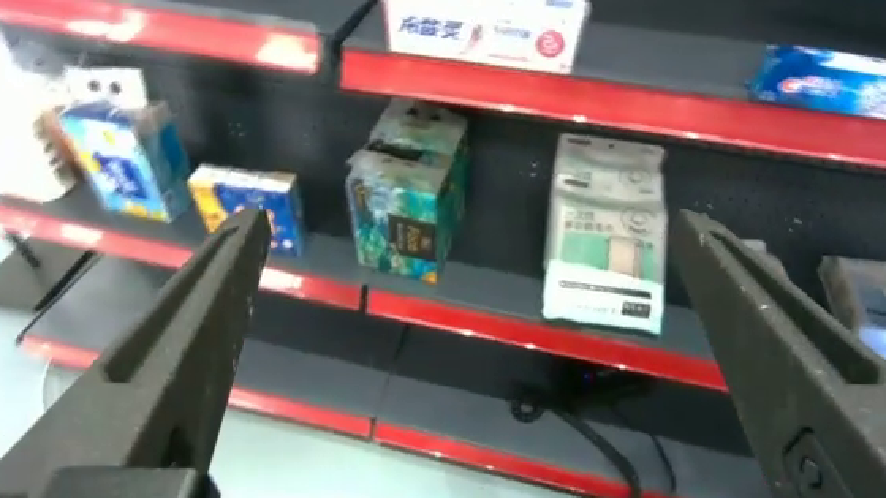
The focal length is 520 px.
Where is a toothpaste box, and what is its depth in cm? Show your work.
Position in the image: (831, 81)
Edges: (844, 113), (853, 54)
Apparent size = √((853 − 844)² + (113 − 54)²) = 60 px
Actual size ≈ 5.0 cm
Depth = focal length × actual size / apparent size = 520 × 5.0 / 60 = 43.3 cm
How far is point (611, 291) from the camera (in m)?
0.759
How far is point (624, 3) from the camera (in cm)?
63.5
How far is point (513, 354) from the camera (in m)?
1.125
